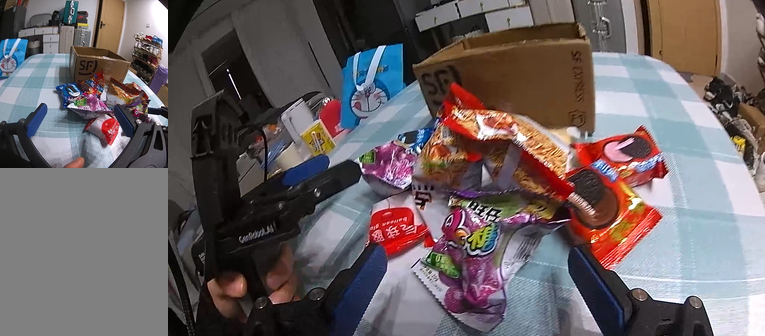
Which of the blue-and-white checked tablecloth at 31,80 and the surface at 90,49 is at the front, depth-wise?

the blue-and-white checked tablecloth at 31,80

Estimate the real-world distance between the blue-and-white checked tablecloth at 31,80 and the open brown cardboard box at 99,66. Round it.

31 cm

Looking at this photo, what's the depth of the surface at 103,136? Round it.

15 cm

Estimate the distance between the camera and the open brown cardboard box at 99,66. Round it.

29 cm

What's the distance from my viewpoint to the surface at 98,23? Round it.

196 cm

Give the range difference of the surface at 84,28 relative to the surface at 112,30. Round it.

-52 cm

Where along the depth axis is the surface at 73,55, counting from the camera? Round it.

29 cm

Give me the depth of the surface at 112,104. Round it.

19 cm

